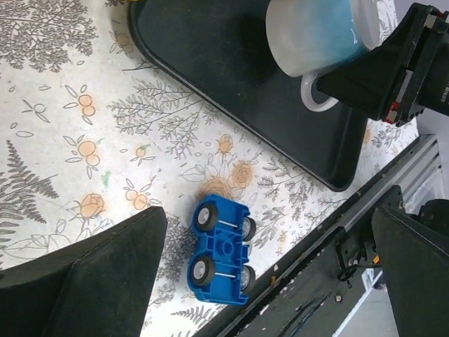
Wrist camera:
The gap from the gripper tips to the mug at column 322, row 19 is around 24 centimeters.
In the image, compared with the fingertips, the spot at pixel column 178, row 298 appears lower.
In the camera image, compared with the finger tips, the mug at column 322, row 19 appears higher.
